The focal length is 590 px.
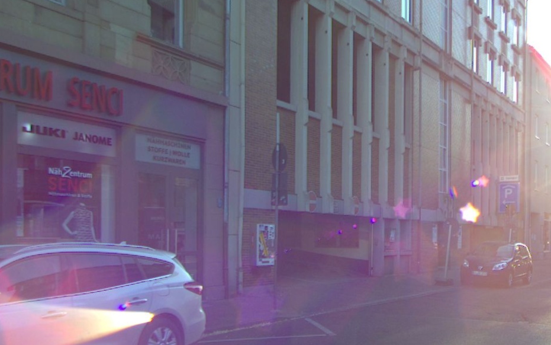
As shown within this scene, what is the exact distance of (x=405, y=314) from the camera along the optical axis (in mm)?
11156

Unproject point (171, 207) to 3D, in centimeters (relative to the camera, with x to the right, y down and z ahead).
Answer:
(-221, 73, 1274)

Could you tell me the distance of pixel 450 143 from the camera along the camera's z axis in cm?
2659

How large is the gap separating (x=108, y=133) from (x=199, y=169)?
239 centimetres

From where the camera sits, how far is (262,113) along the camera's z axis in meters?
15.5

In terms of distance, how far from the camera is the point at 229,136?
1437 cm

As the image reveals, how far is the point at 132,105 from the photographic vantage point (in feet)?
39.1

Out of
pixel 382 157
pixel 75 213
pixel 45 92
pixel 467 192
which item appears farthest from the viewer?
pixel 467 192

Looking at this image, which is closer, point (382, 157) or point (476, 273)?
point (476, 273)

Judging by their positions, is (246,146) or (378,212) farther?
(378,212)

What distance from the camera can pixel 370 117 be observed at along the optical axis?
788 inches

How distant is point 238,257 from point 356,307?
3.32m

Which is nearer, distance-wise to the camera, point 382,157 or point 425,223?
point 382,157

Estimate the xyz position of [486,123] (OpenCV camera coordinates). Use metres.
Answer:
(11.08, -2.46, 30.87)

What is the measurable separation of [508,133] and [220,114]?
24786 millimetres

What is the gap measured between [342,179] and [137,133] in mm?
8295

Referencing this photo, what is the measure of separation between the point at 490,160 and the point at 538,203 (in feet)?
34.6

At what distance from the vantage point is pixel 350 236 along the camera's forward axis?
2473cm

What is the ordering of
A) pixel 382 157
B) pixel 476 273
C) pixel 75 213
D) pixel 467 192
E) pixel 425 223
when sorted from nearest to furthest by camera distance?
pixel 75 213 → pixel 476 273 → pixel 382 157 → pixel 425 223 → pixel 467 192

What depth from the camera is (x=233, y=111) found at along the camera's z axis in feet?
47.7

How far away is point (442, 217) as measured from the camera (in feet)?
81.3

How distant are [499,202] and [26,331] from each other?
31.2 meters

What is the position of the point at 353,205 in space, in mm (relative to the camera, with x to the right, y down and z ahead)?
(2481, 1019, 18632)
